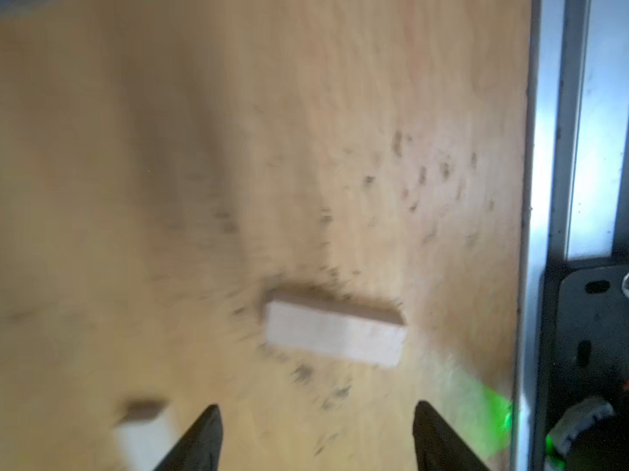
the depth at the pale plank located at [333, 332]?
Maybe 0.151 m.
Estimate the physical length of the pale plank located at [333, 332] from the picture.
I make the pale plank located at [333, 332] about 0.073 m.
